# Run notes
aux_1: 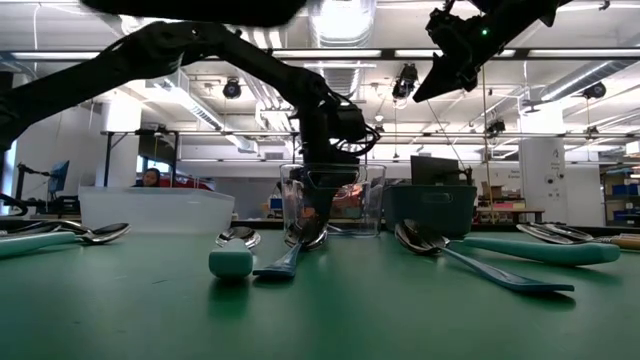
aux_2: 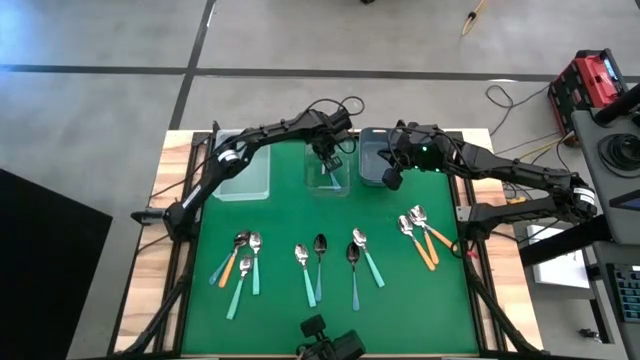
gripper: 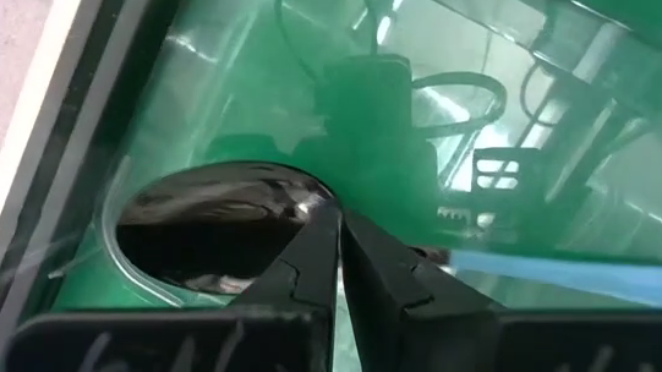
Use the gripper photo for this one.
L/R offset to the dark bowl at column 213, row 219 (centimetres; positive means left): 4
